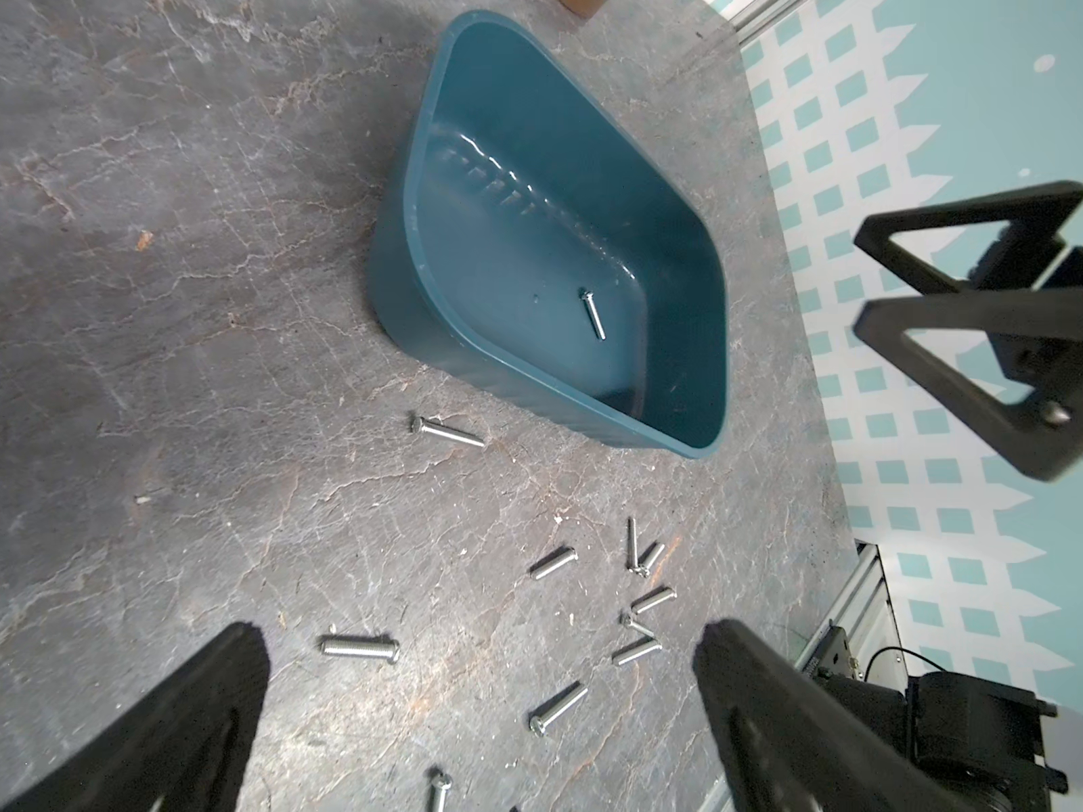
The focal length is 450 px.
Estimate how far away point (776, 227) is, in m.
0.59
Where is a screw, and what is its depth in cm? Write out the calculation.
Position in the image: (540, 720)
Opposite edges: (533, 731), (581, 683)
Size in the image = sqrt((581 - 533)^2 + (731 - 683)^2) = 68 px
Actual size ≈ 3.9 cm
Depth = focal length * actual size / size in the image = 450 * 3.9 / 68 = 25.8 cm
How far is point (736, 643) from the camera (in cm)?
8.4
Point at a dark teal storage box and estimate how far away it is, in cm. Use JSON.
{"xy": [531, 210], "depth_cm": 29.7}
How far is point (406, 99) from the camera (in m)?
0.25
